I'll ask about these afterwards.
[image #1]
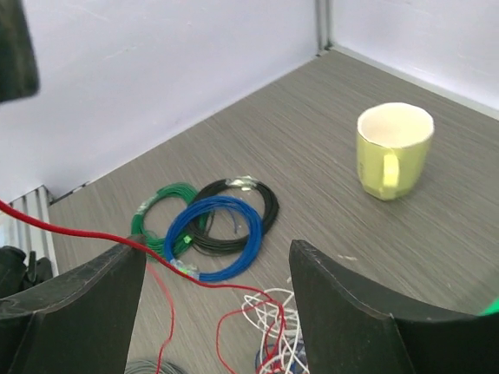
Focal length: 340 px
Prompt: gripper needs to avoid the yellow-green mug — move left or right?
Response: left

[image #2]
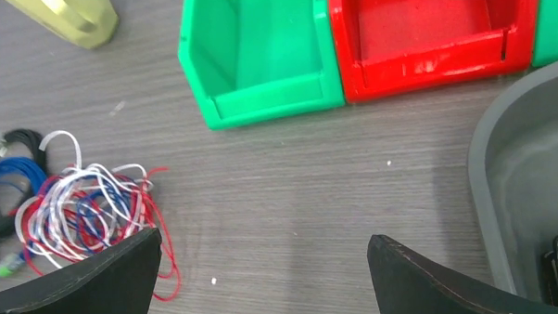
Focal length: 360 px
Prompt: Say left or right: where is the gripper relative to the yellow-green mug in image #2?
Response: right

